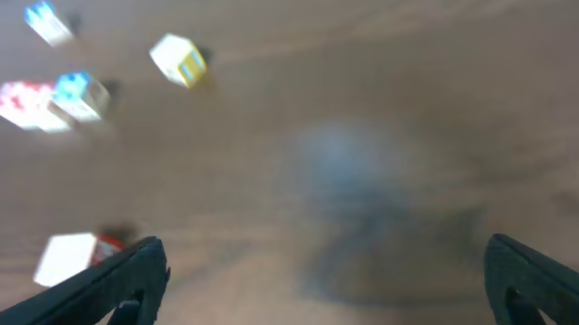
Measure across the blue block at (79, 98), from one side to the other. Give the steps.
Physical size ~ 4.1 cm
Edge pixels: (69, 113), (94, 78)
Apparent size = sqrt((94 - 69)**2 + (113 - 78)**2) = 43 px
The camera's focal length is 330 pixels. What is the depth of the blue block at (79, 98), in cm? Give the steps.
Depth = focal length * physical size / apparent size = 330 * 4.1 / 43 = 31.5 cm
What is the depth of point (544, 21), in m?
0.293
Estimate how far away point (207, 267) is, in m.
0.221
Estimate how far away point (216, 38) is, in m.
0.350
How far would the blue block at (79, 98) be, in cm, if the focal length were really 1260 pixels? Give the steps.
Depth = focal length * physical size / apparent size = 1260 * 4.1 / 43 = 120.1 cm
